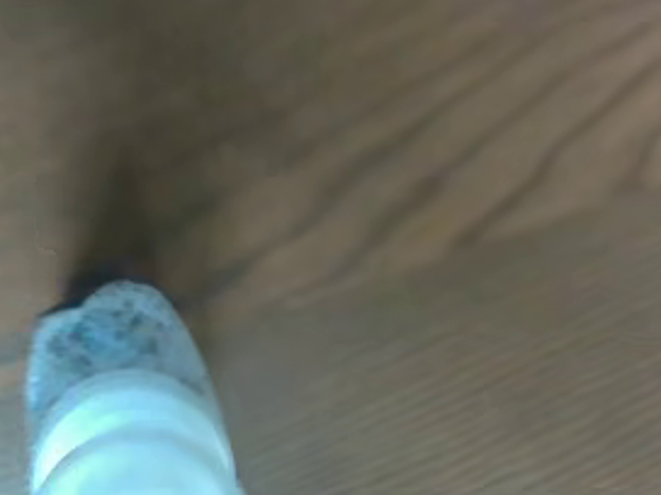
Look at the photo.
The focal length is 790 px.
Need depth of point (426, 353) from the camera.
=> 30.2 centimetres
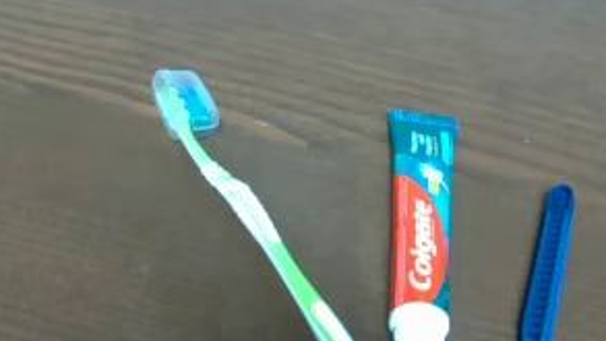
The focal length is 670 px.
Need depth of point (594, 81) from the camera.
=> 38.5 centimetres
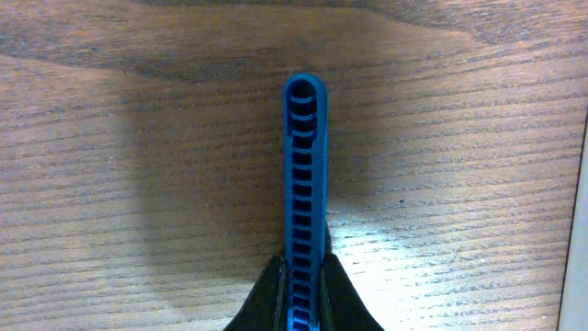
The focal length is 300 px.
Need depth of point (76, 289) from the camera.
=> 9.6 centimetres
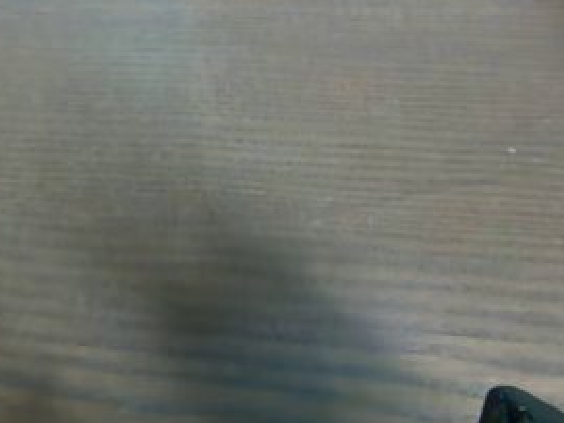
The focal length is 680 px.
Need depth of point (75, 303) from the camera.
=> 20.8 centimetres
